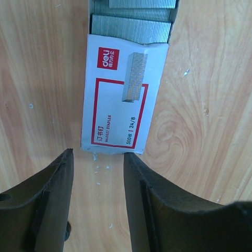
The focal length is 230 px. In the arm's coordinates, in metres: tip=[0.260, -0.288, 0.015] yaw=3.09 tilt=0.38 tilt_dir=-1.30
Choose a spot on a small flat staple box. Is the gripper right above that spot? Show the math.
Small flat staple box: at (120, 99)
Going straight down, the gripper lands at: (99, 149)
Error right in the picture ≈ 0.013 m
Error up in the picture ≈ 0.043 m
Picture right, in the arm's axes = (cos(yaw), sin(yaw)) = (cos(3.09), sin(3.09)) = (-0.999, 0.052)
Picture up, in the arm's axes = (-sin(yaw), cos(yaw)) = (-0.052, -0.999)
Move = error right × picture right + error up × picture up = 0.013 × (-0.999, 0.052) + 0.043 × (-0.052, -0.999) = (-0.015, -0.042) m
Target = tip + move = (0.260, -0.288) + (-0.015, -0.042) = (0.245, -0.330) m
Distance to move = √((-0.015)² + (-0.042)²) = 0.045 m
Lined up (within 0.02 m)? 0.045 ≥ 0.02, so no
